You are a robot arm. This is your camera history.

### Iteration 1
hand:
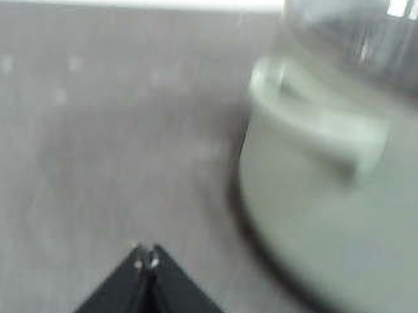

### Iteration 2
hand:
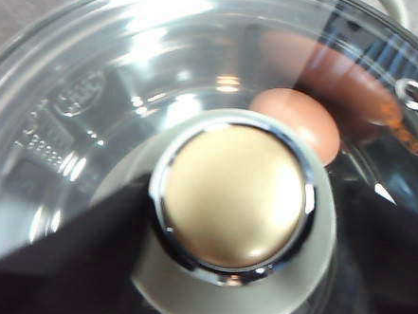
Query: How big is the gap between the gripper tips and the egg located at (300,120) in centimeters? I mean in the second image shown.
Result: 12.0
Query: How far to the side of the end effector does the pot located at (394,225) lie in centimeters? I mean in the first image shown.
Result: right: 11.0
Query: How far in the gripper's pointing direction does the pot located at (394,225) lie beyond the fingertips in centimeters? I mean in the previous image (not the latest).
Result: 11.7
